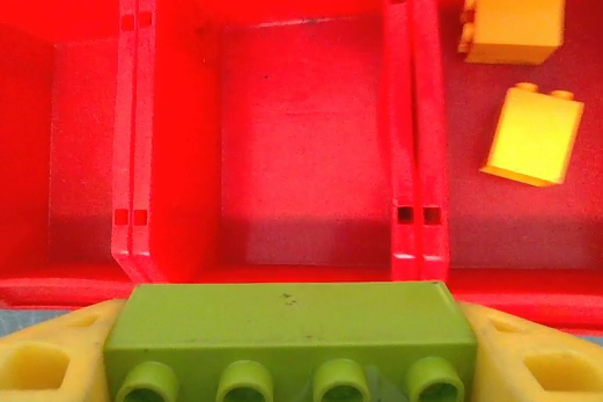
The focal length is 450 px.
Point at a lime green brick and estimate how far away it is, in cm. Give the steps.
Pixel: (291, 341)
Endpoints: (104, 360), (476, 360)
Size in pixels = 476 - 104 = 372 px
True size ~ 5.9 cm
Distance = focal length * true size / size in pixels = 450 * 5.9 / 372 = 7.1 cm
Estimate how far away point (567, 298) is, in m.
0.19
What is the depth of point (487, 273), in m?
0.22
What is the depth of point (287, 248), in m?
0.26
